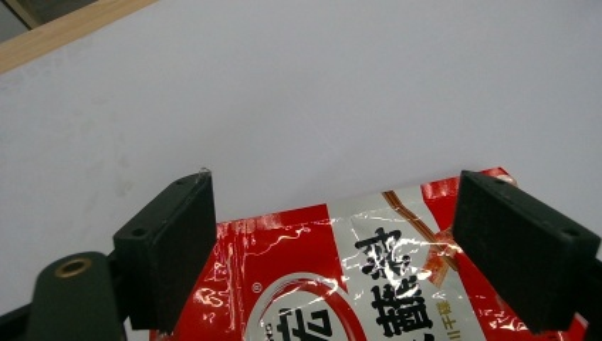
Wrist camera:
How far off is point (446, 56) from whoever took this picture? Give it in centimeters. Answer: 25.7
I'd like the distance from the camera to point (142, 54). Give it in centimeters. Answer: 27.8
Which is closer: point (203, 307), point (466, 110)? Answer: point (203, 307)
